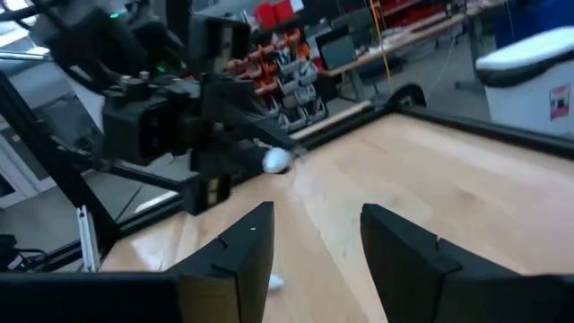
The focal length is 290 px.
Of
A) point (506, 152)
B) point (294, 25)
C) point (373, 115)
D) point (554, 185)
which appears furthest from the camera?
point (294, 25)

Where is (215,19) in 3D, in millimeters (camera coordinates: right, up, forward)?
(-56, 110, 220)

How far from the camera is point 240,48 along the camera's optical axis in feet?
0.842

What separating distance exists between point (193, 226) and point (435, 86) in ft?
11.127

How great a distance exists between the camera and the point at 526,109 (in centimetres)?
145.6

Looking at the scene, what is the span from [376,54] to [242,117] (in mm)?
2199

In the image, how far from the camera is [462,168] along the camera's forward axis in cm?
40.9

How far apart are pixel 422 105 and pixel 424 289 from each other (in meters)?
0.737

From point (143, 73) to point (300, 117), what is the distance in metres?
2.133

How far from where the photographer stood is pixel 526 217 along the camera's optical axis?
0.969 ft

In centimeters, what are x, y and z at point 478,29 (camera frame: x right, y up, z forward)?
(167.6, 118.7, 253.4)

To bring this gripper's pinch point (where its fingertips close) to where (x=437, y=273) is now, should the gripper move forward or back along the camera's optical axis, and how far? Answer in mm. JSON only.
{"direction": "back", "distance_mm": 49}

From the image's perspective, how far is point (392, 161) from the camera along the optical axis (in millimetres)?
505

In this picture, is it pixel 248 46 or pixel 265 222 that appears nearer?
pixel 265 222

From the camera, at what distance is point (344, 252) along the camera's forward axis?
0.354 meters

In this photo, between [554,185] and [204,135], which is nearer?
[204,135]

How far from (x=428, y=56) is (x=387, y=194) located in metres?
4.722

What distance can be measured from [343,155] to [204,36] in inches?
16.91

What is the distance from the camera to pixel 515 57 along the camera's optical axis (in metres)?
1.381

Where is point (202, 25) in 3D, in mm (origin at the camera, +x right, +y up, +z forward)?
(-65, 103, 216)

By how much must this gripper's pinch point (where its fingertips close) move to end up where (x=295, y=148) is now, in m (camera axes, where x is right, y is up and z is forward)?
(-0.005, 0.030, 0.123)

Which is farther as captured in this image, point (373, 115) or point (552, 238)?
point (373, 115)

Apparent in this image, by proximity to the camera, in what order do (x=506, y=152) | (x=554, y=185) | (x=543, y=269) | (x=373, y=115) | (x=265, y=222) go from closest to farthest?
(x=265, y=222), (x=543, y=269), (x=554, y=185), (x=506, y=152), (x=373, y=115)

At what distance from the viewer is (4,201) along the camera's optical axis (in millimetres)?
3781

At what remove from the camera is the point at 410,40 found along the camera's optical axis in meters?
2.210

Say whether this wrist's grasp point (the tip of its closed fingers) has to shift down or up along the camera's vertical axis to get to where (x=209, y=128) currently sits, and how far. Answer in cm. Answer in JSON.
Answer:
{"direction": "up", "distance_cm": 5.0}

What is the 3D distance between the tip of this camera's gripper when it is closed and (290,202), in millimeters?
410
